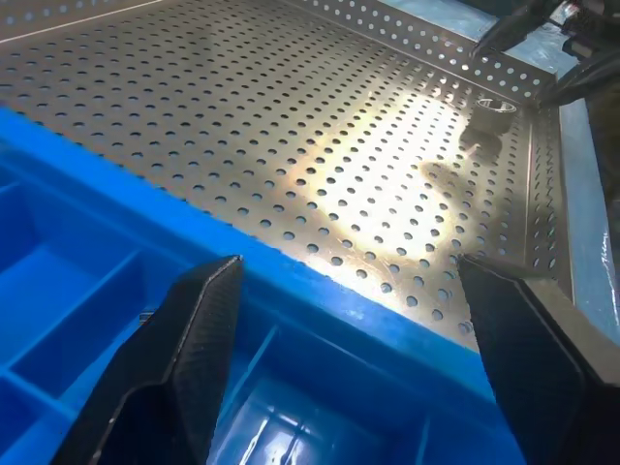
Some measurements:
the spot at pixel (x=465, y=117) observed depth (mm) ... 374
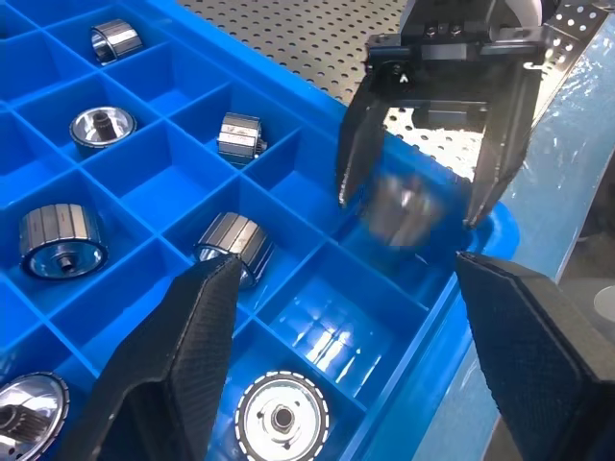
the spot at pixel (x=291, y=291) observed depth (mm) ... 187
